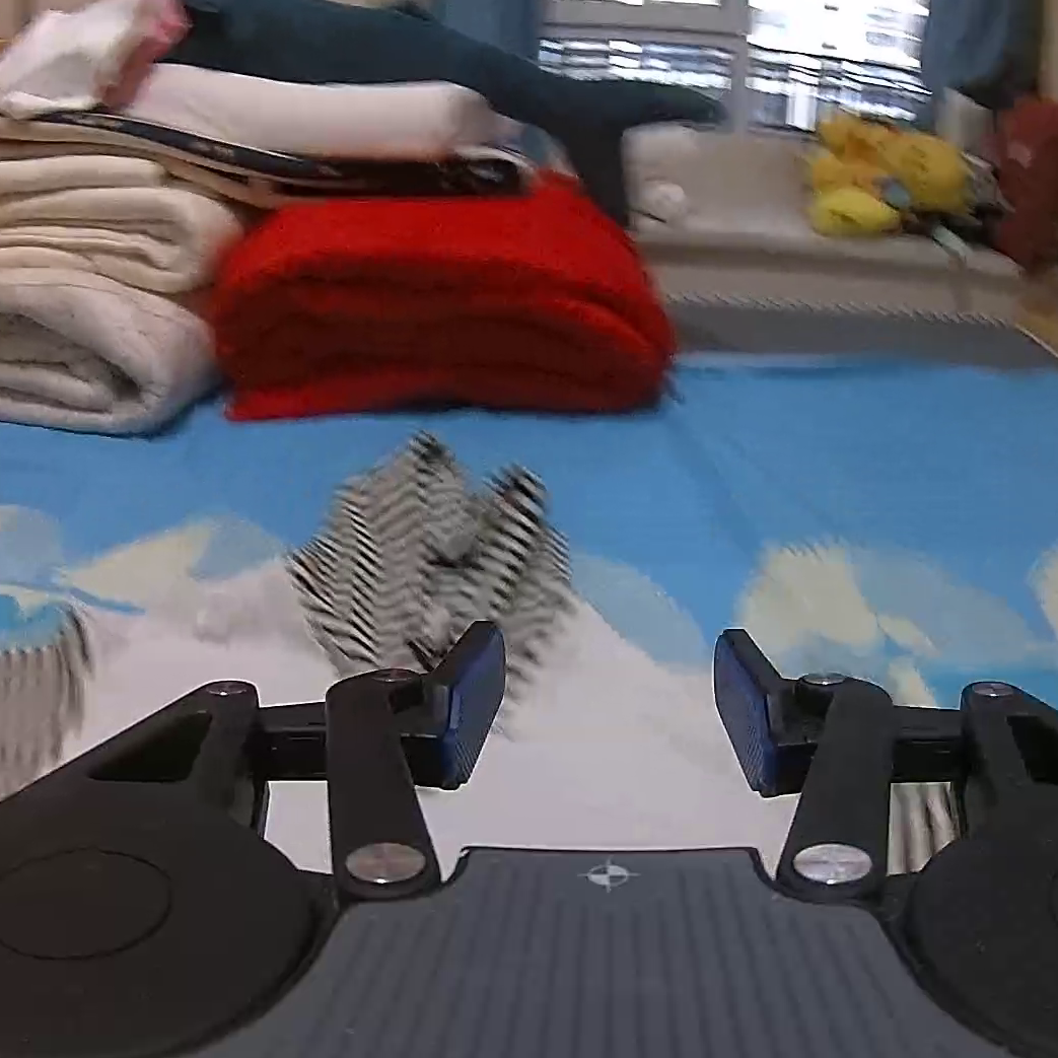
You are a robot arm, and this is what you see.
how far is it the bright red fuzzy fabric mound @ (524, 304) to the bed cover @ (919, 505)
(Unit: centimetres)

It comes to 48.0 cm.

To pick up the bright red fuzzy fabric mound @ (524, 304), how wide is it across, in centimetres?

roughly 24.7 cm

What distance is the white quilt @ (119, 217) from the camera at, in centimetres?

Looks like 79.7 cm.

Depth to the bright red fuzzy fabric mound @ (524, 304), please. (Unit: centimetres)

The camera is 83.1 cm from the bright red fuzzy fabric mound @ (524, 304).

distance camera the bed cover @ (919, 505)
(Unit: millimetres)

It's 747 mm away.

